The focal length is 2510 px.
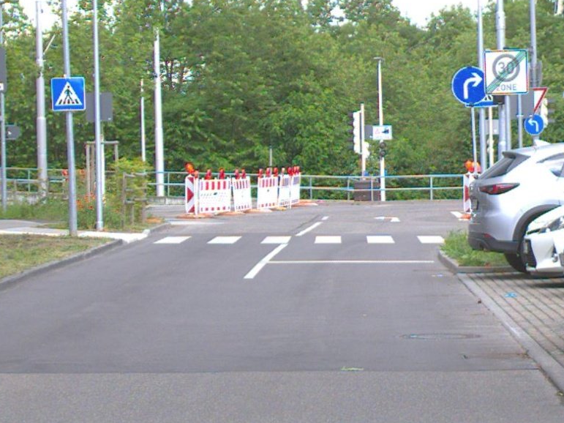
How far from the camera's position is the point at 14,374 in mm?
18263

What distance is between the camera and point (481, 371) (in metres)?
18.4

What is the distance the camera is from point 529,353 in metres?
20.1

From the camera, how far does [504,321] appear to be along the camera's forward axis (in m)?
23.8

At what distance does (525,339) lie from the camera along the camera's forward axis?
2156 cm

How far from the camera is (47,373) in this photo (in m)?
18.4

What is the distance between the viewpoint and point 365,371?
18.4m
